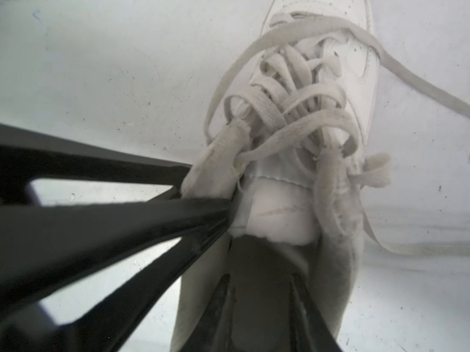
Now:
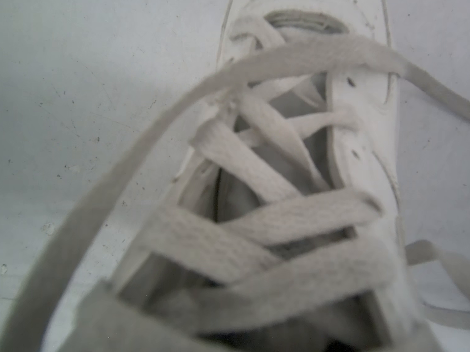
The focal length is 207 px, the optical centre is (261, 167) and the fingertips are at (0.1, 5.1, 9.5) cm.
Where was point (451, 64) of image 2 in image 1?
[404, 49]
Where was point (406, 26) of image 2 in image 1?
[375, 24]
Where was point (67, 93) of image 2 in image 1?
[129, 72]
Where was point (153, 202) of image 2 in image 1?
[187, 147]
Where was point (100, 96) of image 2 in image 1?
[153, 74]
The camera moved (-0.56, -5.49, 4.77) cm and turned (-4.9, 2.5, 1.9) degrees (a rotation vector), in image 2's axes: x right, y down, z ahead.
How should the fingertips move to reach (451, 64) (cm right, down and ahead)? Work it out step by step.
Match in image 1: (404, 49)
Lens distortion: small
Corrected for the turn = (404, 49) rotated by (4.9, -2.5, -1.9) degrees = (394, 23)
Disparity in x = 394 − 451 = -57 px
Pixels from centre = 394 − 261 = 133 px
Depth = (focal length × move right − pixels from centre × move ahead) / disparity = (207 × (-0.56) − 133 × 4.77) / (-57) = (-115.92 − 634.41) / (-57) = -750.33 / (-57) = 13.2 cm
Right of the camera ≈ 12.2 cm
Down from the camera ≈ -6.2 cm
From the fingertips = (right, down, depth) − fingertips = (12.2, -6.2, 13.2) − (0.1, 5.1, 9.5) = (12.1, -11.3, 3.7) cm
Is that point where the fingertips would close? no
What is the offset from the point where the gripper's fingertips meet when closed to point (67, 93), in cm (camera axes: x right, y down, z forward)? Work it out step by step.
Match in image 1: (129, 72)
Lens distortion: small, but non-square pixels can throw off triangulation
Depth ≈ 15.6 cm
Right of the camera ≈ -14.7 cm
Down from the camera ≈ -5.3 cm
From the fingertips = (right, down, depth) − fingertips = (-14.7, -5.3, 15.6) − (0.1, 5.1, 9.5) = (-14.8, -10.4, 6.1) cm
Is that point where the fingertips would close? no
